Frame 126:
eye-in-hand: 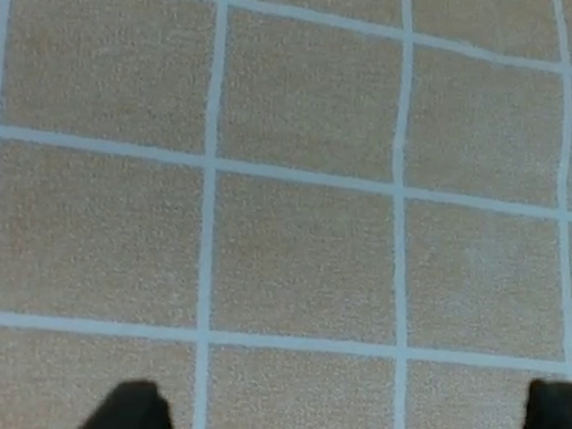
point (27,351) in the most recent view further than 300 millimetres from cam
no
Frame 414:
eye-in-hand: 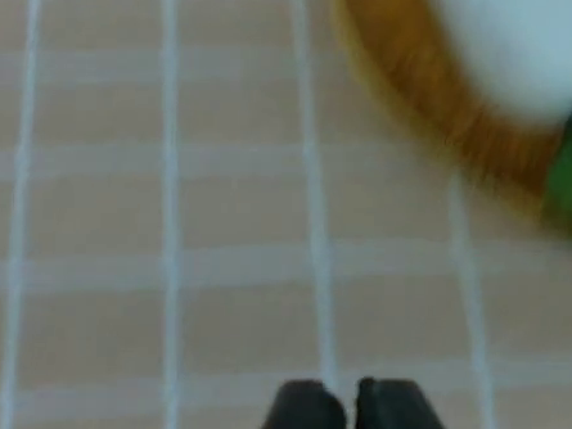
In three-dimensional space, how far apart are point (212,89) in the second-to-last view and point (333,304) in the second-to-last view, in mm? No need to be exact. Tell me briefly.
Roughly 55 millimetres.
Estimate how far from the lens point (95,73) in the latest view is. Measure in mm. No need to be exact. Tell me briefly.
384 millimetres or so.
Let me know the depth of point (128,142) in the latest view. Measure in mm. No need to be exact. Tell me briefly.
Looks like 374 millimetres.
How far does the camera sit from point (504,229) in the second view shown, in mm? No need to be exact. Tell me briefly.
About 369 millimetres from the camera.
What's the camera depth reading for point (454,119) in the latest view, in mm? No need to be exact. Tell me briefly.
That's 344 millimetres.
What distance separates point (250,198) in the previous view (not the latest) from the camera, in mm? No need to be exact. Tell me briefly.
Looks like 257 millimetres.
